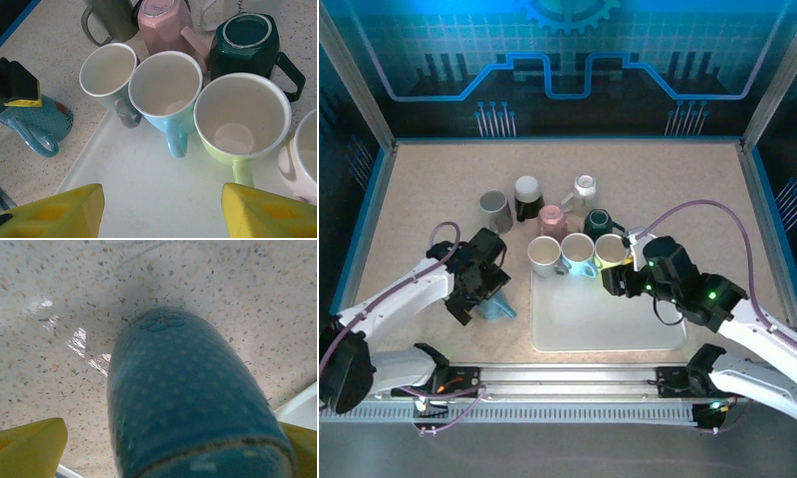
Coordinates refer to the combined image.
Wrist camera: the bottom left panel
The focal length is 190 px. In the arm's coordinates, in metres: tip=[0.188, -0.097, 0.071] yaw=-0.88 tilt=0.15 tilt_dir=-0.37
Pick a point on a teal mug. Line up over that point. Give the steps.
Teal mug: at (188, 399)
Spot straight below the gripper: (151, 370)
Error right in the picture ≈ 0.005 m
Error up in the picture ≈ 0.033 m, ignoring height (the point only appears below the landing spot because of the viewpoint)
Picture right, in the arm's axes = (cos(yaw), sin(yaw)) = (cos(-0.88), sin(-0.88)) = (0.637, -0.771)
Picture up, in the arm's axes = (-sin(yaw), cos(yaw)) = (0.771, 0.637)
Move = error right × picture right + error up × picture up = 0.005 × (0.637, -0.771) + 0.033 × (0.771, 0.637) = (0.029, 0.017) m
Goal = tip + move = (0.188, -0.097) + (0.029, 0.017) = (0.217, -0.080) m
Length of the move = √(0.029² + 0.017²) = 0.034 m
Lined up already (within 0.02 m)? 0.034 ≥ 0.02, so no
